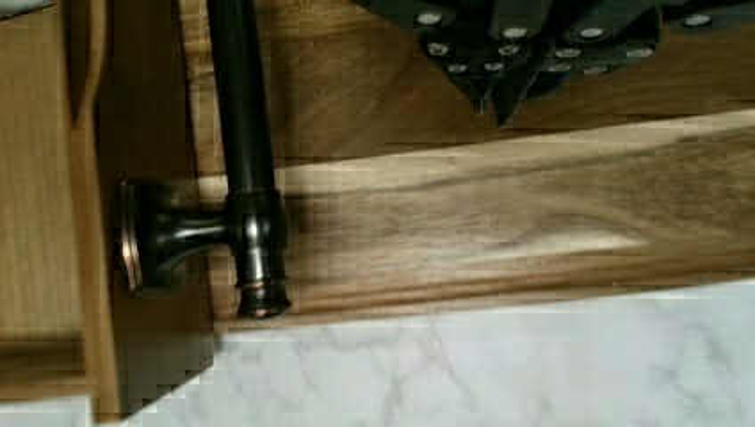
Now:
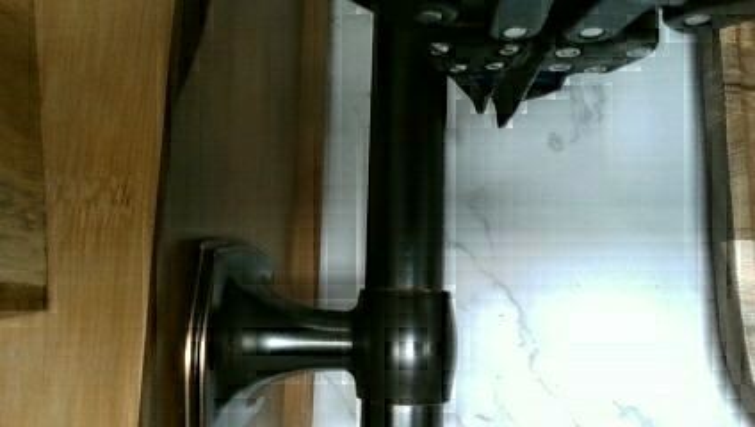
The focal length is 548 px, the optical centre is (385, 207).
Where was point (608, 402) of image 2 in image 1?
hidden
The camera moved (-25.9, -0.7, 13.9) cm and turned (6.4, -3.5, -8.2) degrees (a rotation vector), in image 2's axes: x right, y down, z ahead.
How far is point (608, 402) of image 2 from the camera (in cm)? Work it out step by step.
Match in image 1: hidden, so can't triangulate
Estimated depth: about 21.0 cm
